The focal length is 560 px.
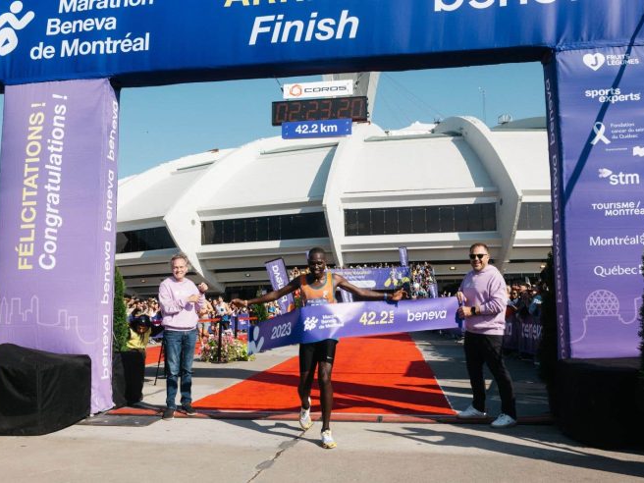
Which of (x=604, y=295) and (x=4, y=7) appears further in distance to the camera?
(x=4, y=7)

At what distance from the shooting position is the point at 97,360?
6.90 m

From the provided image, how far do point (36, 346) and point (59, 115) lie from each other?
9.71 ft

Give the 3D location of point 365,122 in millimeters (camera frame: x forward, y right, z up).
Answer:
(15958, 1231, 3370)

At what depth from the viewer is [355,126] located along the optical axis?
54246 millimetres

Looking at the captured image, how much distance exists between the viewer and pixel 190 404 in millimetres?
7028

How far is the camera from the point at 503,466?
4541 mm

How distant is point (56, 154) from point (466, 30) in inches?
212

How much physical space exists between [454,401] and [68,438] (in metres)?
4.87

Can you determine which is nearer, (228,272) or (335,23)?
(335,23)

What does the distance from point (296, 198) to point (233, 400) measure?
129 ft

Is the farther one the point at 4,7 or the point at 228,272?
the point at 228,272

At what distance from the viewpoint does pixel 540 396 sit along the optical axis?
8.18m

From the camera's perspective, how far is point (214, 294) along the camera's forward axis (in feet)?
178

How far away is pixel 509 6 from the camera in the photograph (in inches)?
266

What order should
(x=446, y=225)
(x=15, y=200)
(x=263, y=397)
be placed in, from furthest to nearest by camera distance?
(x=446, y=225) → (x=263, y=397) → (x=15, y=200)

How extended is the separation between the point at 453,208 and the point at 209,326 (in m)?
30.2

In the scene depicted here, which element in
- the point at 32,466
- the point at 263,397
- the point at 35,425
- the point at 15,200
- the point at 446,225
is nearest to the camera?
the point at 32,466

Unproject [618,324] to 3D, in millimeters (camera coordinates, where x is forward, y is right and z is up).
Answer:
(6089, 3157, -883)

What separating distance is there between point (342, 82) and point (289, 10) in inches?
340

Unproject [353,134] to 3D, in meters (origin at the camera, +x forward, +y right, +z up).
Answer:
(53.46, 3.01, 10.09)

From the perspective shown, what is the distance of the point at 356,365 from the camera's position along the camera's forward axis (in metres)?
12.3

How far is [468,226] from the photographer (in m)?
45.6
